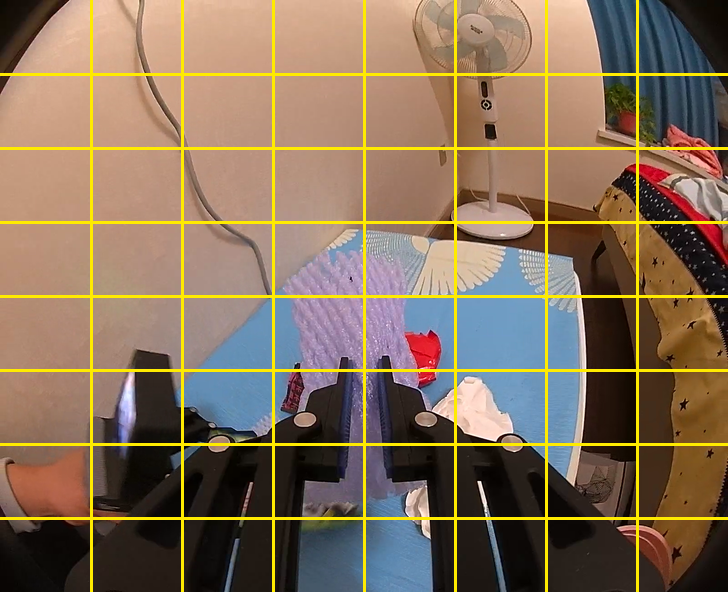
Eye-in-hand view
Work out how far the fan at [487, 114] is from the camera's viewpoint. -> 87.1 cm
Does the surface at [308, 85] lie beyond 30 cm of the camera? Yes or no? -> yes
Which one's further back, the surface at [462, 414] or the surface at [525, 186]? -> the surface at [525, 186]
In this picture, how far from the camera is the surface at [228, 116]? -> 29.8 cm
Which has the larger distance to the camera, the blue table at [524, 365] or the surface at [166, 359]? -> the blue table at [524, 365]
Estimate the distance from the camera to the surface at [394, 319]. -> 15.2 cm
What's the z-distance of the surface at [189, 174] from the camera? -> 28.3 cm
